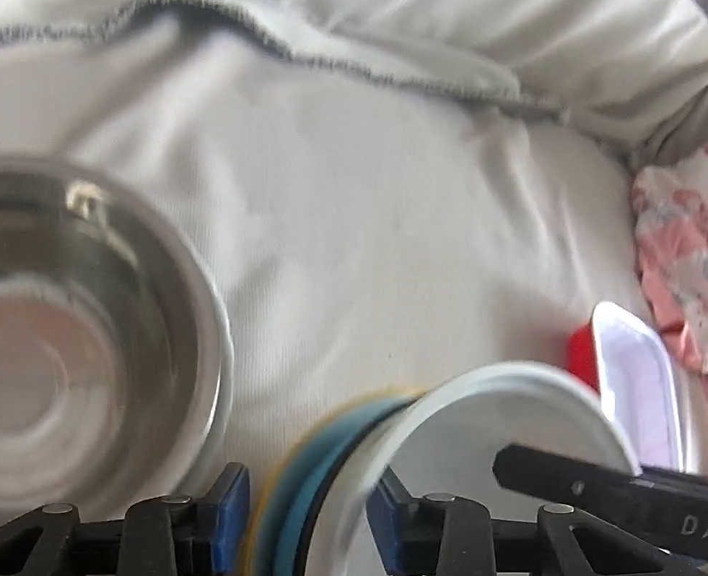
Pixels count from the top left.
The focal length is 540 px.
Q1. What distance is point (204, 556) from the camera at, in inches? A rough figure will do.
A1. 4 in or so.

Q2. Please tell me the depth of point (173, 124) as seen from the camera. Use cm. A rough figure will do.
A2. Roughly 32 cm.

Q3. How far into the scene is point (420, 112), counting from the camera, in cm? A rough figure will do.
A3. Looks like 47 cm.

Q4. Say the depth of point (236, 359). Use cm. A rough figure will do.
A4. 26 cm, roughly.

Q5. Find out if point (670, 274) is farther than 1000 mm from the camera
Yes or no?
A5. no

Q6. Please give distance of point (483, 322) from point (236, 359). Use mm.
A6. Estimated: 180 mm.

